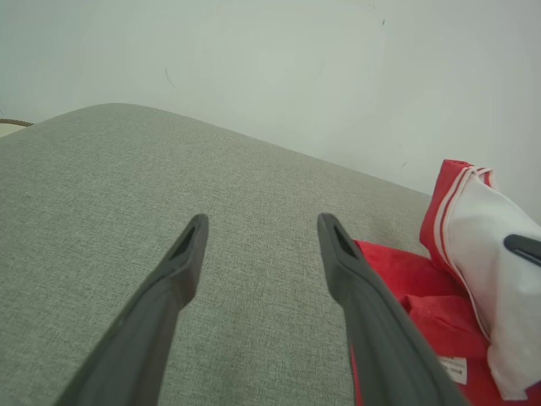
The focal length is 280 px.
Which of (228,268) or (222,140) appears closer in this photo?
(228,268)

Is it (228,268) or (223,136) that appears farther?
(223,136)

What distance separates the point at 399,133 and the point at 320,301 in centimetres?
50.8

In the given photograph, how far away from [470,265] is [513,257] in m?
0.031

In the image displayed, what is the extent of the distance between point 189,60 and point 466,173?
53.2 cm

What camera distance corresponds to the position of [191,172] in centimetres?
29.2

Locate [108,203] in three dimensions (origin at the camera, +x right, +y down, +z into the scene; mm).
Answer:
(-137, 0, 224)

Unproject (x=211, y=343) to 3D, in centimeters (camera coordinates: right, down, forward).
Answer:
(-3.6, 8.5, 16.5)

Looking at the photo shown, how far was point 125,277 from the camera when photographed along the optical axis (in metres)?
0.178

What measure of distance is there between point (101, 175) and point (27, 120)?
59.8 cm

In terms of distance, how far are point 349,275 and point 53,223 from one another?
218 millimetres

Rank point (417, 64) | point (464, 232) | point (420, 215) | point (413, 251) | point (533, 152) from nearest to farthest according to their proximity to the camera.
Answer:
point (464, 232) → point (413, 251) → point (420, 215) → point (417, 64) → point (533, 152)

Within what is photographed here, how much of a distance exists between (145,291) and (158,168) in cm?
23.3

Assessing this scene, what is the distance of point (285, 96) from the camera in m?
0.569

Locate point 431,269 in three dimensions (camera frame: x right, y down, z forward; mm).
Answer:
(143, 59, 250)

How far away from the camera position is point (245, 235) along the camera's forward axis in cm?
23.6

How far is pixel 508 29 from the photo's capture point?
0.486 metres

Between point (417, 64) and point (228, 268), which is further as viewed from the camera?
point (417, 64)

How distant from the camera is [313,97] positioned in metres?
0.567

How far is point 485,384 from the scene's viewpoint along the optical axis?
7.22 inches

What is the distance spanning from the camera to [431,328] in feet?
0.630

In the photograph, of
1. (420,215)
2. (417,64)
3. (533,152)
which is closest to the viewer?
(420,215)

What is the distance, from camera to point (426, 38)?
502 millimetres
